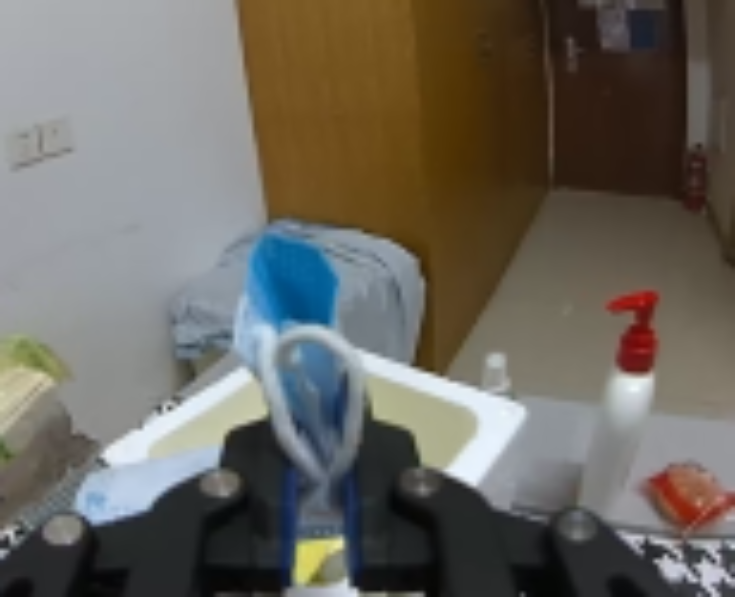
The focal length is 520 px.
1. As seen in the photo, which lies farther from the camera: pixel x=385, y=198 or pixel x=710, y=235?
Pixel x=710, y=235.
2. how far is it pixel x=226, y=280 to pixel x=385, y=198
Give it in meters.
Approximately 0.52 m.
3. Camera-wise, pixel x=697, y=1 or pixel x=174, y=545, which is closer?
Pixel x=174, y=545.
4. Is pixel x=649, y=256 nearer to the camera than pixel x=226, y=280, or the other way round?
Pixel x=226, y=280.
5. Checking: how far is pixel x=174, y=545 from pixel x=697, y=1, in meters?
Approximately 3.91 m.
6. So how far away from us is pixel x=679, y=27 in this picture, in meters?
Approximately 2.67 m.
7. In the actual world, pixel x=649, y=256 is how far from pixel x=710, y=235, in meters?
Approximately 0.62 m.
